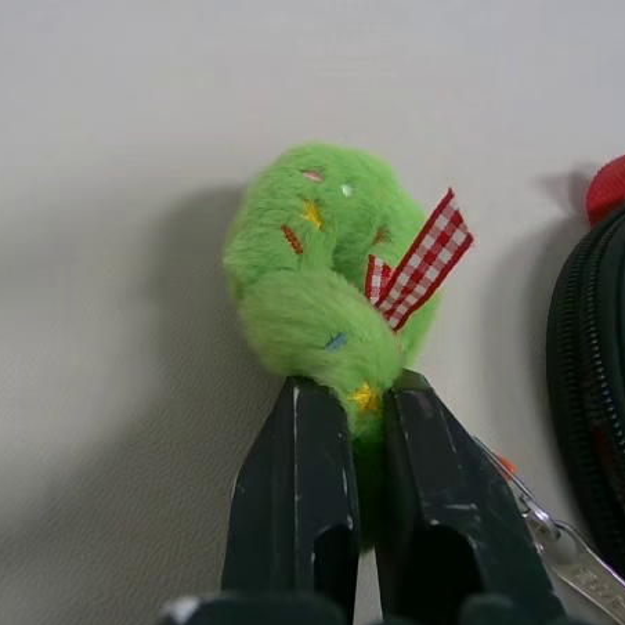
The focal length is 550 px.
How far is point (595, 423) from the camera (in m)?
0.114
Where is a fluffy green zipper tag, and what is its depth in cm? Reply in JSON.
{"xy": [311, 278], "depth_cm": 9.6}
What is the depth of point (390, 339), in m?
0.094
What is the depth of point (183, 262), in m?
0.126
